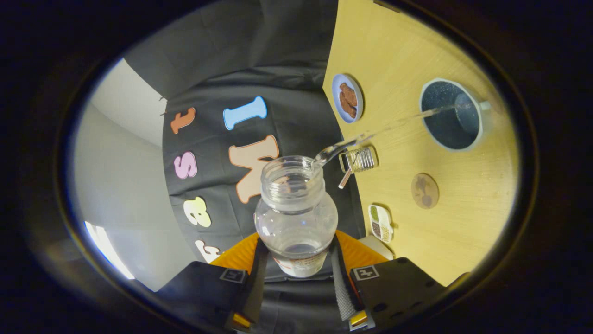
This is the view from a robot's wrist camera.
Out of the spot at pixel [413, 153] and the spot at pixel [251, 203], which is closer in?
spot at pixel [413, 153]
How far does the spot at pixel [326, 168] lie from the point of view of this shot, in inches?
30.4
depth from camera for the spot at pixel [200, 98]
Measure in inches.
32.2
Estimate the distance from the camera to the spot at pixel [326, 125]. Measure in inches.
30.7
